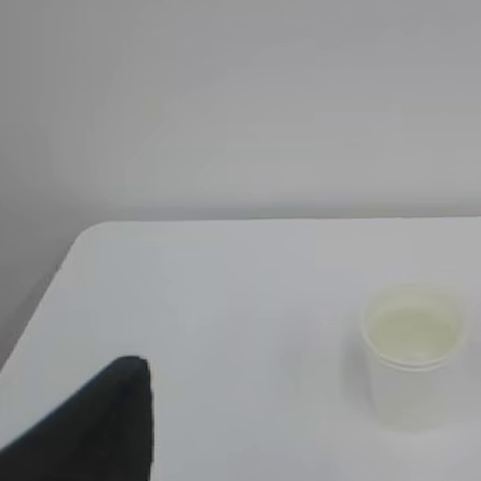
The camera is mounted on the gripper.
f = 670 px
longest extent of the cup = 0.10 m
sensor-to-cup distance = 0.46 m
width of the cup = 0.06 m
